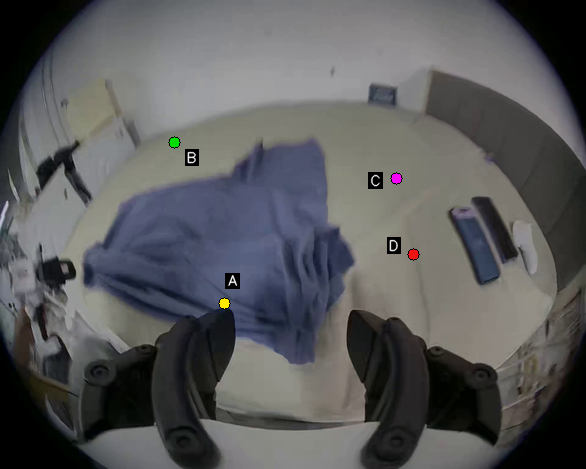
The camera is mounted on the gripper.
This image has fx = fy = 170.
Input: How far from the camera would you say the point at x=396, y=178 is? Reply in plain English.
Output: Roughly 0.286 m from the viewpoint.
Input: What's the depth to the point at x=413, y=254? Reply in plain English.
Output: Estimated at 0.204 m.
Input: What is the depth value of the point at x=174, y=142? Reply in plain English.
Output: It's roughly 0.663 m from the lens.
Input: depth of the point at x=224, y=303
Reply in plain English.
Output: About 0.195 m from the camera.
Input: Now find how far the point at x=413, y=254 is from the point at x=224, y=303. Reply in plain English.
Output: Around 0.259 m.
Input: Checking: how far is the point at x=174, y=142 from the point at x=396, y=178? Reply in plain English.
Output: They're about 0.956 m apart.
